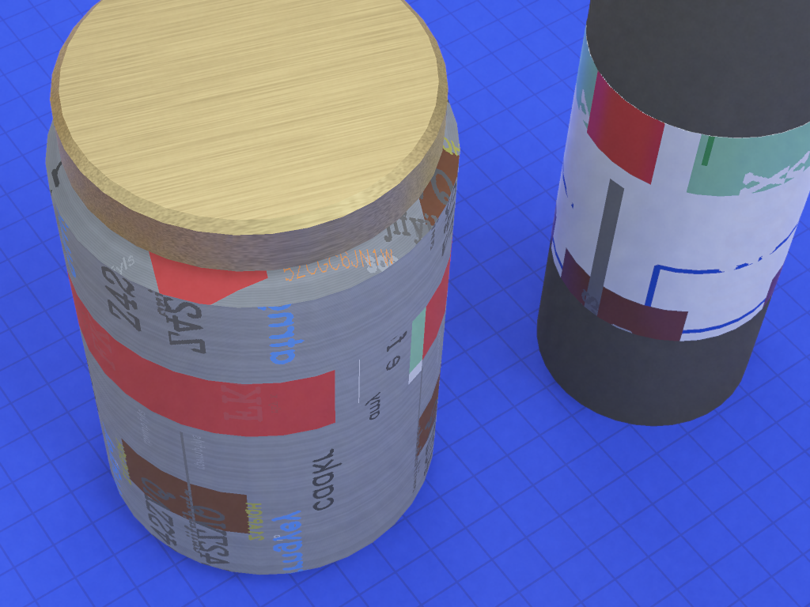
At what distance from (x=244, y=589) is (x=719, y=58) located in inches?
6.99

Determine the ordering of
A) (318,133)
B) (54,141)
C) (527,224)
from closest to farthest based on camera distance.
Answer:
(318,133), (54,141), (527,224)

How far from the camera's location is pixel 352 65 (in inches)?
12.86

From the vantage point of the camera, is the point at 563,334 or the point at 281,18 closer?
the point at 281,18

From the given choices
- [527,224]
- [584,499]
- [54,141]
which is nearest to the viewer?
[54,141]

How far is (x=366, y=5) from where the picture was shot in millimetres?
337

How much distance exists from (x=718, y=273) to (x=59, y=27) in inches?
9.69

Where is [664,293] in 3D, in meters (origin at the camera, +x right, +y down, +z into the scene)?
(0.063, -0.002, 0.394)

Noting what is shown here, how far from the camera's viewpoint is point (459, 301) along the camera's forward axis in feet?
1.52

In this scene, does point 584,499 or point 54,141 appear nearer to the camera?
point 54,141

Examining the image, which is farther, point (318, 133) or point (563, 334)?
point (563, 334)

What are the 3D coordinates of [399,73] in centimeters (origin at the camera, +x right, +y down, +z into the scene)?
(-0.1, -4.6, 32.6)

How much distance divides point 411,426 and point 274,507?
0.04 m

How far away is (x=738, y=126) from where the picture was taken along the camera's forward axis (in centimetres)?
34.5

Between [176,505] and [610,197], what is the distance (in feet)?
0.41

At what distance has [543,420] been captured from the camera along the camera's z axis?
44.0cm

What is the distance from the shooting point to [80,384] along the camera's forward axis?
44.2 cm

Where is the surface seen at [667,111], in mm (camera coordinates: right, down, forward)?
(56, -41, 347)

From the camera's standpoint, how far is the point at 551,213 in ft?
1.59

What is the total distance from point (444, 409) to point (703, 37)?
14.8cm

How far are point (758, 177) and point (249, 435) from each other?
0.413 ft

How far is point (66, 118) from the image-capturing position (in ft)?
1.03

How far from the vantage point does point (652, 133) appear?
355 millimetres
